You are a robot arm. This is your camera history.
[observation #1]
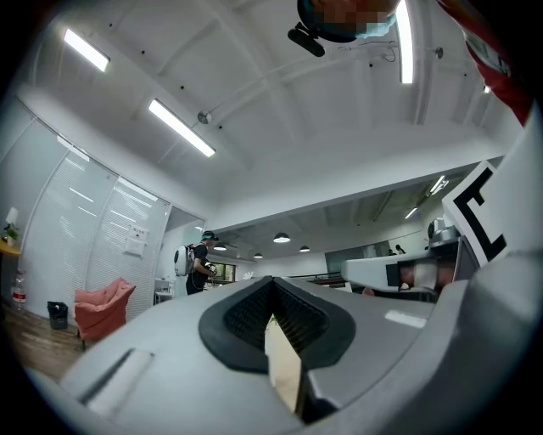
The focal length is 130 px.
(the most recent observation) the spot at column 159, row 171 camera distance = 2.08m.
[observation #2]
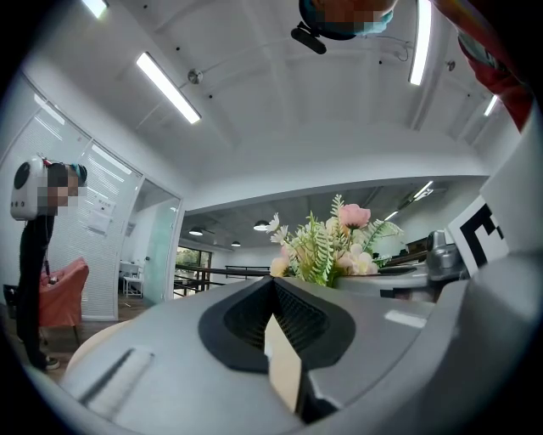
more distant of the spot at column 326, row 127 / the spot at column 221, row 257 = The spot at column 221, row 257.
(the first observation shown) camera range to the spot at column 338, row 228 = 6.77m.
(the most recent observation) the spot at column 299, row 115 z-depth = 2.24m.
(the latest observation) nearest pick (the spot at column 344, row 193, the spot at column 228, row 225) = The spot at column 344, row 193.
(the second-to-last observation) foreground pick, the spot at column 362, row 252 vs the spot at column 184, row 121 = The spot at column 184, row 121.
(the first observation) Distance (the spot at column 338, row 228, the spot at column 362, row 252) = 1.92m.
